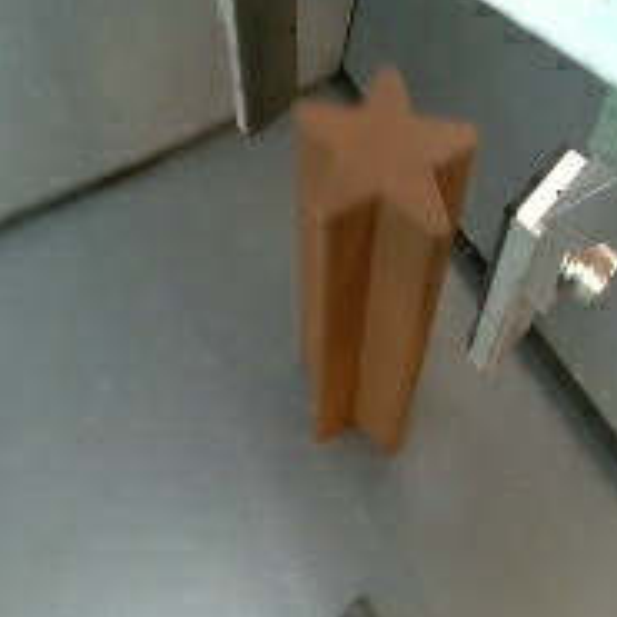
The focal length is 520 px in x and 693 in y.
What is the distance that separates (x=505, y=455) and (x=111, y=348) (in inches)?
6.86

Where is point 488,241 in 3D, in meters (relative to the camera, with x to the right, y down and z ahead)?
(0.086, -0.024, 0.245)

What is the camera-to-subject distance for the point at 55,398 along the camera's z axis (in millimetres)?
226

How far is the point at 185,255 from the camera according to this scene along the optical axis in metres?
0.262

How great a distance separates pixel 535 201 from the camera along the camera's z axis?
0.102m

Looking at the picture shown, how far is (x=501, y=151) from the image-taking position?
24.7cm

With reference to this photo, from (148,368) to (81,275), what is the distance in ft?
0.182

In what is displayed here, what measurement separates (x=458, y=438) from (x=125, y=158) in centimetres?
19.8

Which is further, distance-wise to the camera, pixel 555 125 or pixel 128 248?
pixel 128 248

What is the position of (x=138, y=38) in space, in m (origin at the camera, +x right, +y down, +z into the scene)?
(-0.088, -0.105, 0.274)

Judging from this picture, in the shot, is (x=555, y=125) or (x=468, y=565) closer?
(x=468, y=565)

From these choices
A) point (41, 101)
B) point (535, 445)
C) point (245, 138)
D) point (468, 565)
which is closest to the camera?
point (468, 565)

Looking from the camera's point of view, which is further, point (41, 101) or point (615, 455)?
point (41, 101)

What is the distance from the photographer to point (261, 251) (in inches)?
10.34

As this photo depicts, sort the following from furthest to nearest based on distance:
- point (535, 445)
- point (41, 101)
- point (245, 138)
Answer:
point (245, 138) > point (41, 101) > point (535, 445)

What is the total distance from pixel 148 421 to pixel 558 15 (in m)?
0.192

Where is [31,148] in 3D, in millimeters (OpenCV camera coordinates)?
(-136, -59, 263)

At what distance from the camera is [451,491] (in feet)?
0.675

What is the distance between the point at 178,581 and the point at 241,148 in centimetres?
17.8

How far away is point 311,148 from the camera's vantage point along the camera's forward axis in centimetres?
15.4

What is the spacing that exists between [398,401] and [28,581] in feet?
0.468

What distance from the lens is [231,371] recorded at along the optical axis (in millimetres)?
232

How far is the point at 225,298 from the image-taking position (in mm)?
250
